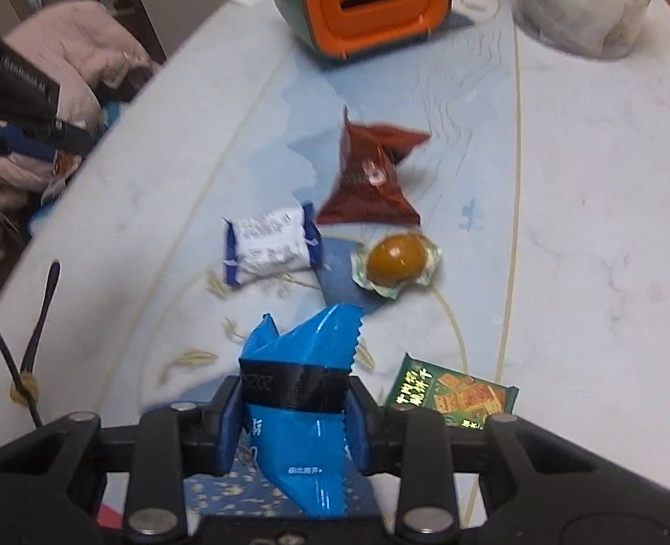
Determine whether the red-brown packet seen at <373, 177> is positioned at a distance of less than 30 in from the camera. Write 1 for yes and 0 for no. 1
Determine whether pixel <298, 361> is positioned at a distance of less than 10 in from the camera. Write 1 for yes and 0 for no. 1
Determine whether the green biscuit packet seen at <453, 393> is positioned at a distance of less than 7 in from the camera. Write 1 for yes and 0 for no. 0
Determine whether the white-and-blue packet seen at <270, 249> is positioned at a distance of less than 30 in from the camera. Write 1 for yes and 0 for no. 1
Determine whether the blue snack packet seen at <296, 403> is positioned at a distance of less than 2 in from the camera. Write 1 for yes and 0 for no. 0
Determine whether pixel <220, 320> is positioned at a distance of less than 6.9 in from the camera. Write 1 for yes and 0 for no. 0
